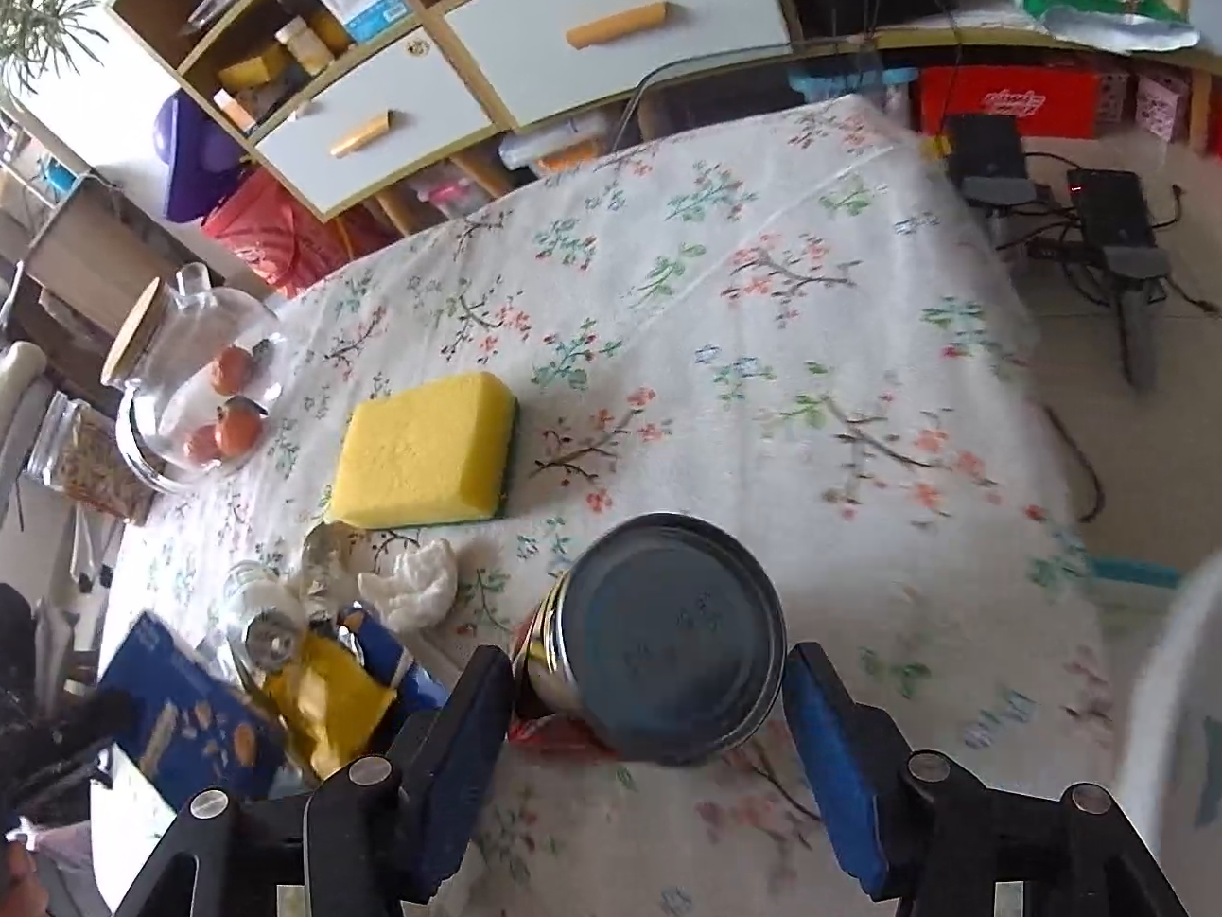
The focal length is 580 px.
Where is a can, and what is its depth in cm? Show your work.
Pixel: (658, 638)
Edge pixels: (568, 571), (768, 711)
Span in pixels = √((768 − 568)² + (711 − 571)²) = 244 px
Real span ≈ 5.1 cm
Depth = focal length × real span / span in pixels = 580 × 5.1 / 244 = 12.1 cm
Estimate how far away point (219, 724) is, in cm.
16.6
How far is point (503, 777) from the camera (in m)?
0.194
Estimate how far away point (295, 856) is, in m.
0.062
